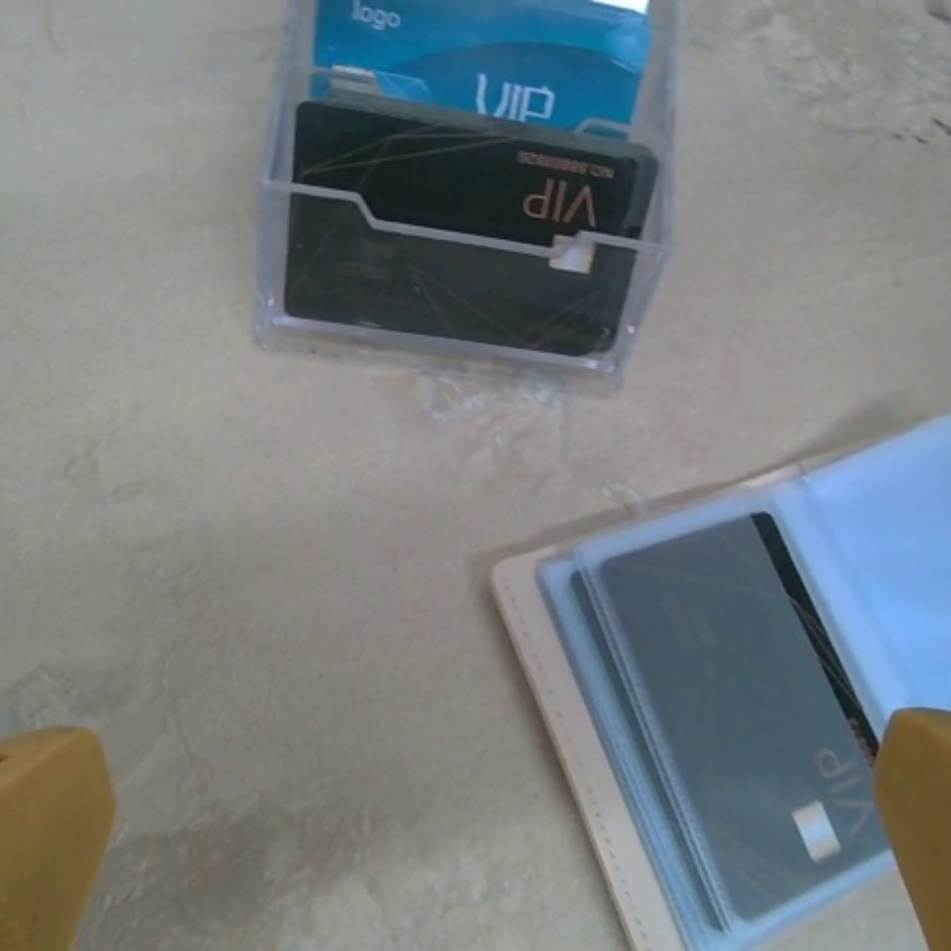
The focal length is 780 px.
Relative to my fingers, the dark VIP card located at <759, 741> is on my right.
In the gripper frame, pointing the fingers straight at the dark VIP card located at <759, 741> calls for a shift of 2.6 in to the right and 2.7 in down.
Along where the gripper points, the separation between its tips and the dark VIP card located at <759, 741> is 2.7 in.
